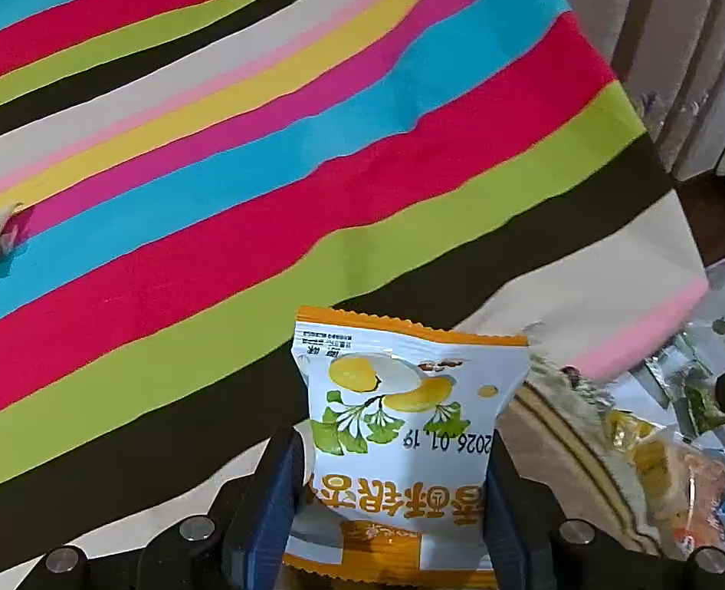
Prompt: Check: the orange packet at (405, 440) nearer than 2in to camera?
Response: no

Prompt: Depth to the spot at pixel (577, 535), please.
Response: 2.8in

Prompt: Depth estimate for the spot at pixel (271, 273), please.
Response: 10.6in

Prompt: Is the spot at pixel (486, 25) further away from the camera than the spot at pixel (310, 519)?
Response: yes

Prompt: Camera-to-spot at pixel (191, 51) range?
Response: 16.7in

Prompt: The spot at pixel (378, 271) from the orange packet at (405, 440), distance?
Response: 7.2in

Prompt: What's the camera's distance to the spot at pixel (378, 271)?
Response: 10.9in

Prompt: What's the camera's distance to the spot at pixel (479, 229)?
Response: 11.8in

